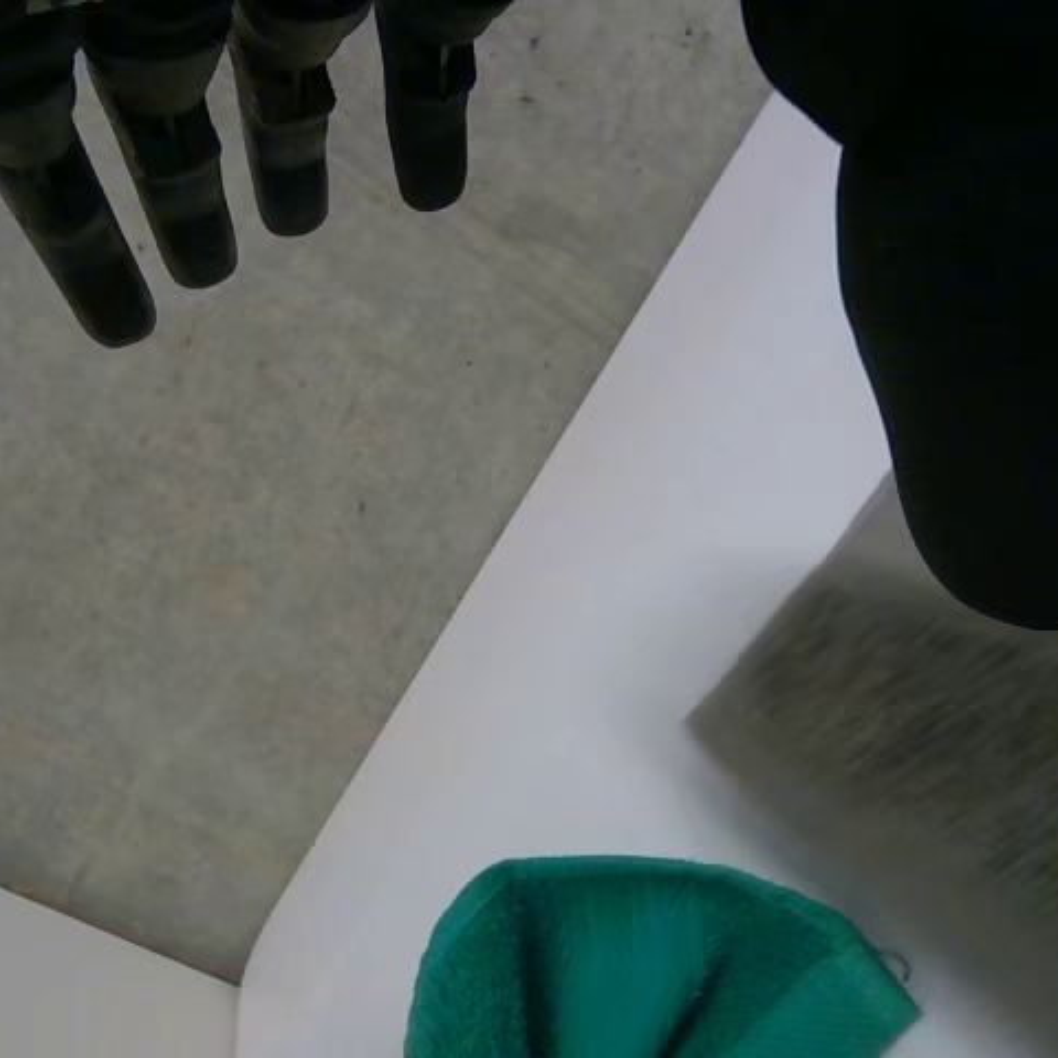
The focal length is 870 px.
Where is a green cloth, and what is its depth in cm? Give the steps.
Location: (655, 970)
Edge pixels: (422, 956), (884, 956)
Apparent span = 884 - 422 = 462 px
Actual span: about 11.0 cm
Depth = focal length * actual span / apparent span = 870 * 11.0 / 462 = 20.7 cm
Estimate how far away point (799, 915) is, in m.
0.20
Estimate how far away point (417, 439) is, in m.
0.63
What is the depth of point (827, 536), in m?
0.30
